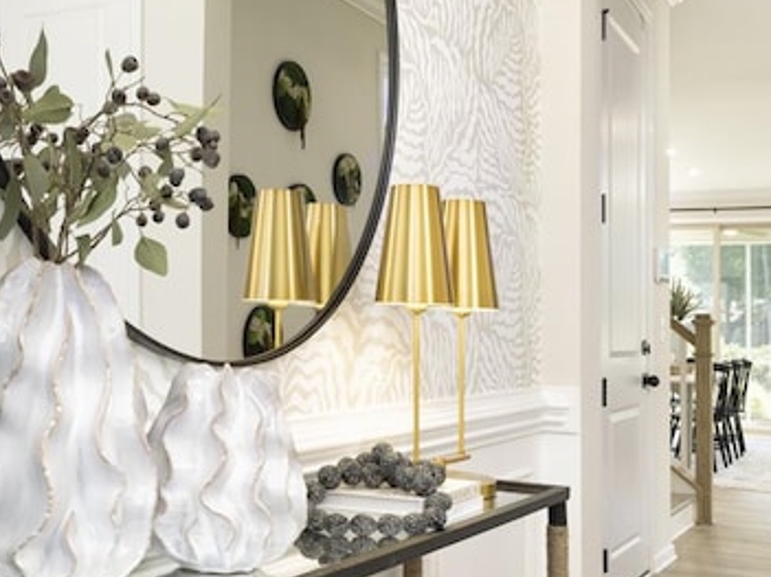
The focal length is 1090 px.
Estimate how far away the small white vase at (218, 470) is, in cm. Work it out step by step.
Endpoints: (228, 367), (228, 575)
Actual size ≈ 26.2 cm
Apparent size = 575 - 367 = 208 px
Depth = focal length × actual size / apparent size = 1090 × 26.2 / 208 = 137.3 cm
